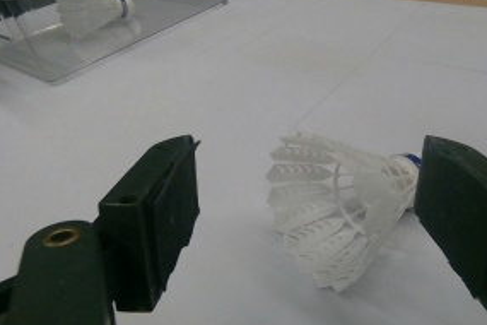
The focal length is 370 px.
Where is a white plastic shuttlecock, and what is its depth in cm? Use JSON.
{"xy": [337, 236], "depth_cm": 17.4}
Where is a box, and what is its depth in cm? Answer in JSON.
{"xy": [17, 0], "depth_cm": 28.7}
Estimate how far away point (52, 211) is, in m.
0.21
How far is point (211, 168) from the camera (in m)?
0.22
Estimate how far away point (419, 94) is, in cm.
26.6
